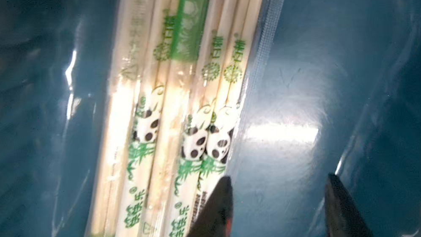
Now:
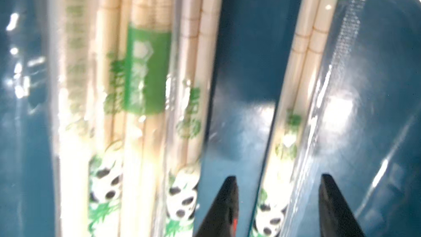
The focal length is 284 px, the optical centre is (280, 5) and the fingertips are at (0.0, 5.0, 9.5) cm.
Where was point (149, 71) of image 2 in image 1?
[193, 25]
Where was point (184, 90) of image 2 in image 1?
[210, 38]
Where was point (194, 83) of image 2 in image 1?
[217, 33]
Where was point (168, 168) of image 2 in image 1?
[190, 109]
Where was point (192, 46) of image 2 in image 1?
[220, 2]
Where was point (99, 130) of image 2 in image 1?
[147, 75]
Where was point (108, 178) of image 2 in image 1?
[149, 120]
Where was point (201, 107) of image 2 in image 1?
[222, 53]
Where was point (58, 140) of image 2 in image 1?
[114, 82]
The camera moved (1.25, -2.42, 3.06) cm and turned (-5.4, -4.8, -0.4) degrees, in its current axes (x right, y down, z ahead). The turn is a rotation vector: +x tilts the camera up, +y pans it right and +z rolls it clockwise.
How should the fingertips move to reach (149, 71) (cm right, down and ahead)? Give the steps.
Same point in image 1: (193, 25)
Lens distortion: small
Corrected for the turn = (193, 25) rotated by (5.4, 4.8, 0.4) degrees = (219, -2)
Disparity in y = -2 - 71 = -73 px
Pixels from centre = -2 - 5 = -7 px
Depth = (focal length × move down - pixels from centre × move ahead) / disparity = (284 × (-2.42) - (-7) × 3.06) / (-73) = (-687.28 - (-21.42)) / (-73) = -665.86 / (-73) = 9.1 cm
Right of the camera = (x - centre x) × depth / focal length = (149 - 280) × 9.1 / 284 = -4.2 cm
Down from the camera = (y - centre y) × depth / focal length = (71 - 5) × 9.1 / 284 = 2.1 cm
Offset = (right, down, depth) - fingertips = (-4.2, 2.1, 9.1) - (0.0, 5.0, 9.5) = (-4.2, -2.9, -0.4) cm
Would the fingertips close on that exact spot? no
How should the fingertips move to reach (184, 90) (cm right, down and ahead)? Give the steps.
Same point in image 1: (210, 38)
Lens distortion: small
Corrected for the turn = (210, 38) rotated by (5.4, 4.8, 0.4) degrees = (235, 10)
Disparity in y = 10 - 90 = -80 px
Pixels from centre = 10 - 5 = 5 px
Depth = (focal length × move down - pixels from centre × move ahead) / disparity = (284 × (-2.42) - 5 × 3.06) / (-80) = (-687.28 - 15.3) / (-80) = -702.58 / (-80) = 8.8 cm
Right of the camera = (x - centre x) × depth / focal length = (184 - 280) × 8.8 / 284 = -3.0 cm
Down from the camera = (y - centre y) × depth / focal length = (90 - 5) × 8.8 / 284 = 2.6 cm
Offset = (right, down, depth) - fingertips = (-3.0, 2.6, 8.8) - (0.0, 5.0, 9.5) = (-3.0, -2.4, -0.7) cm
Would the fingertips close on that exact spot? no
